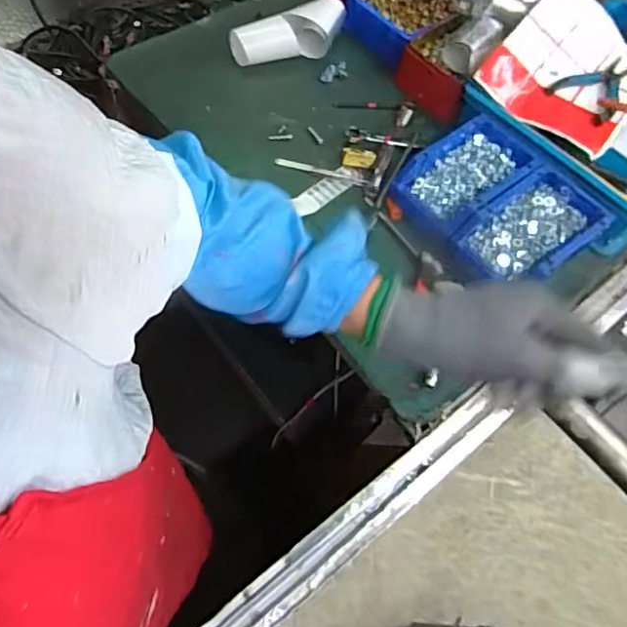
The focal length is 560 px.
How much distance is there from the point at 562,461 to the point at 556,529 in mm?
70

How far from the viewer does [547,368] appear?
1.286ft

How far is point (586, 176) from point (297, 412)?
0.606 metres

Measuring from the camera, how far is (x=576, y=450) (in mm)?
695

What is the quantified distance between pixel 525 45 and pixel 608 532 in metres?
0.633

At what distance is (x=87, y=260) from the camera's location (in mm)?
193

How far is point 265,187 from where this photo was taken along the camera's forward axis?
0.396 m

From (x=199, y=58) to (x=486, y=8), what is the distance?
44.4 centimetres

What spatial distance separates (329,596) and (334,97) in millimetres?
659

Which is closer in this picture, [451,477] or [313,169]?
[451,477]

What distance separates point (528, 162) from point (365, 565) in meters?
0.520

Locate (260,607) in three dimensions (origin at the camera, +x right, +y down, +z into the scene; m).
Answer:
(-0.056, 0.272, 0.574)

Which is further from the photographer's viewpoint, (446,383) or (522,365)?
(446,383)

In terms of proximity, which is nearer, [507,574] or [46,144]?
[46,144]

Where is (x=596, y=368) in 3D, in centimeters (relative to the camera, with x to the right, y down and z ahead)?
(17.0, 2.9, 39.3)

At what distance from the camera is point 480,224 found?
28.54 inches

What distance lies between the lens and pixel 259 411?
1.136m

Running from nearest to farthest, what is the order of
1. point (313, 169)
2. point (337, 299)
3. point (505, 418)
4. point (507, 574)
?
point (337, 299) → point (507, 574) → point (505, 418) → point (313, 169)

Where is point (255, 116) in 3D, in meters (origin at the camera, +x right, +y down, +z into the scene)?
(-0.087, -0.294, 0.805)

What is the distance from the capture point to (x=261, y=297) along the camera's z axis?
0.390 meters

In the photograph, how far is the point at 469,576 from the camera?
618 mm

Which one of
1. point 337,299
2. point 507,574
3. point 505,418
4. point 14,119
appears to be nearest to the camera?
point 14,119

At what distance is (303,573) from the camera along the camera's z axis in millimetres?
592
